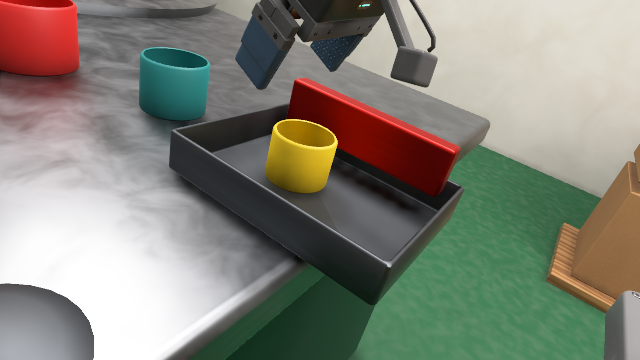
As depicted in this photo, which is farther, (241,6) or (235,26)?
(241,6)

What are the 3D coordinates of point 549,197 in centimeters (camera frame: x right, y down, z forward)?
(151.3, 11.5, 267.8)

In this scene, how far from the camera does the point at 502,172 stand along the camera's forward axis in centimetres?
286.1

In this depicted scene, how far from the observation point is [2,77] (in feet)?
1.707

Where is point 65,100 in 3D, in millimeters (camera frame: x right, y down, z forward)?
(-318, -99, 508)

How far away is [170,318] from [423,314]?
135.0 centimetres

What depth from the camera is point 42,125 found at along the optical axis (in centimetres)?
44.5

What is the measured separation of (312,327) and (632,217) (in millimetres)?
1573

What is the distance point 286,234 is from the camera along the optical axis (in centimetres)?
35.9

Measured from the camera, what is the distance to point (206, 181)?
1.317ft

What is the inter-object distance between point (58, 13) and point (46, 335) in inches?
18.32

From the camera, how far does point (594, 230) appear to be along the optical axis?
1.854 m

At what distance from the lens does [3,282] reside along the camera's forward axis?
0.268 meters

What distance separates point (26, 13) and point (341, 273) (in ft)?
1.642

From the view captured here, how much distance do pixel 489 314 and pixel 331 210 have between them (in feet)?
4.543

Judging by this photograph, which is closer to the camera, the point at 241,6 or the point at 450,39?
the point at 450,39

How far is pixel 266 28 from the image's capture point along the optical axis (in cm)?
32.0

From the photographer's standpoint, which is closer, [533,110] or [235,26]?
[235,26]

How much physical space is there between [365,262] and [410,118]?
0.514 m

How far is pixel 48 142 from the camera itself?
0.420 m

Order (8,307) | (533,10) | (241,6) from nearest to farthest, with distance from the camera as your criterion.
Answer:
(8,307)
(533,10)
(241,6)

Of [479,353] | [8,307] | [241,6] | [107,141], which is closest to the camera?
[8,307]

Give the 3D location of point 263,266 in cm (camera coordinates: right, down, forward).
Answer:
(-4.7, 7.2, 33.9)
